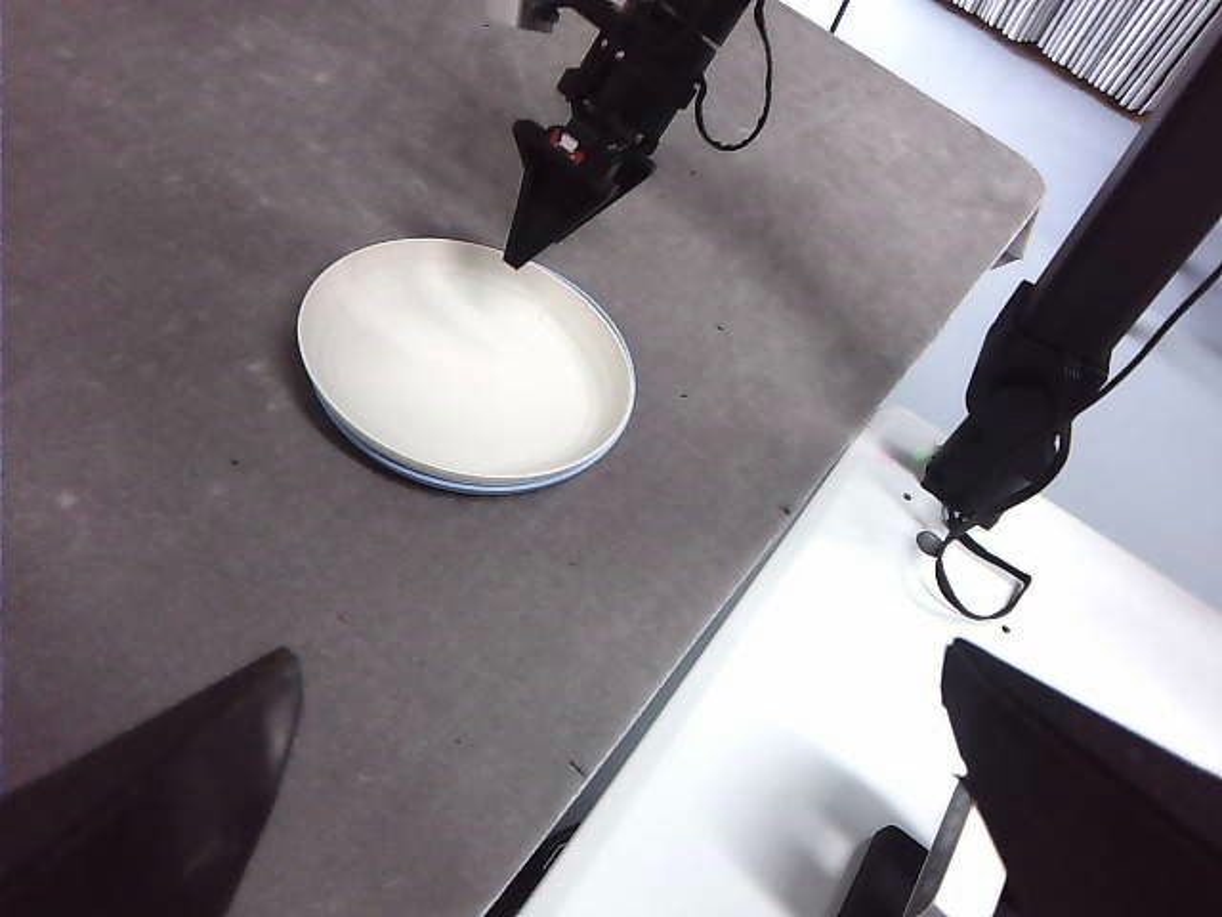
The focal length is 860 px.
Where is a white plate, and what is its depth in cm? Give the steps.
Pixel: (478, 371)
Edge pixels: (301, 314), (629, 416)
Size in the image = √((629 − 301)² + (416 − 314)²) = 343 px
Physical size ≈ 20.2 cm
Depth = focal length × physical size ÷ size in the image = 860 × 20.2 ÷ 343 = 50.6 cm
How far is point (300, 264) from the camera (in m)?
0.58
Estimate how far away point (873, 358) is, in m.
0.68
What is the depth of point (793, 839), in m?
0.43
